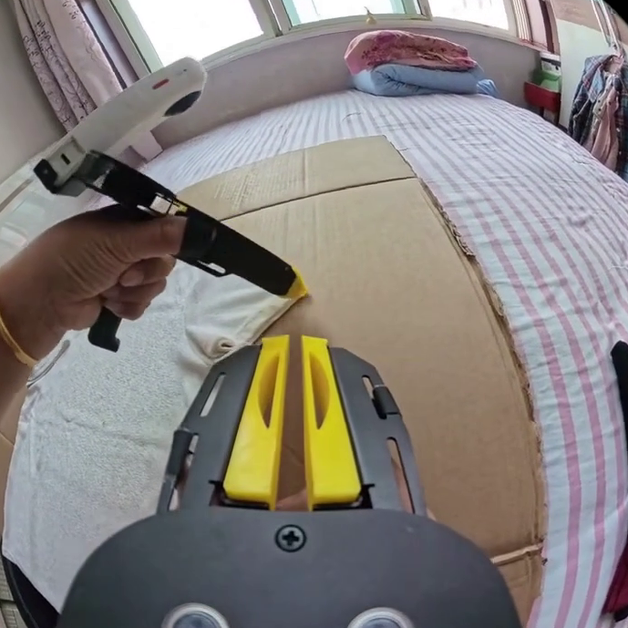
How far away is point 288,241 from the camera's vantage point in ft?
1.549

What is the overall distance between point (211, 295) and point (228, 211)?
0.297 metres

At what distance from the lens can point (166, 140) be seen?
1.853 metres

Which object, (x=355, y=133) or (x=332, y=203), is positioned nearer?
(x=332, y=203)

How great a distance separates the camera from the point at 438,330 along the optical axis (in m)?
0.302

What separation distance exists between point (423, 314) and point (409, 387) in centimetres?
10.2

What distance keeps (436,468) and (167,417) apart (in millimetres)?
351

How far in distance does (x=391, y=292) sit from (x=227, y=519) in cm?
34.4

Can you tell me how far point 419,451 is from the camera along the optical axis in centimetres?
22.6

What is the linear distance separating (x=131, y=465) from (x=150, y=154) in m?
2.572

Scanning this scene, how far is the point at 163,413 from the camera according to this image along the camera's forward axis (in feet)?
1.039

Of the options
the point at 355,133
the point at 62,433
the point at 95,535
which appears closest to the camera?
the point at 95,535

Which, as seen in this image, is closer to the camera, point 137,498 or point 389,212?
point 137,498

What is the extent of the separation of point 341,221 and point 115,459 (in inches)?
22.53

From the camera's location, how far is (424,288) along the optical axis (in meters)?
0.345

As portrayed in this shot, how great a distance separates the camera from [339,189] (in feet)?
1.819

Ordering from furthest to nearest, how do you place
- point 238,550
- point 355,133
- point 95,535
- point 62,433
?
point 355,133
point 62,433
point 95,535
point 238,550

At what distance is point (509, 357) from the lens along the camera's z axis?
0.849ft

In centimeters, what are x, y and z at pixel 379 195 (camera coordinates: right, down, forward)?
(13.8, -24.5, 50.3)

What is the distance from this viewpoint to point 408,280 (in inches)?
14.10

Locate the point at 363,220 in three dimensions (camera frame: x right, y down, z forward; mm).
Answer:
(93, -174, 462)

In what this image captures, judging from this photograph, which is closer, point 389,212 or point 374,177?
point 389,212

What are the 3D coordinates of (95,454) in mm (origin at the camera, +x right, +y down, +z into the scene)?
(-375, 233, 293)
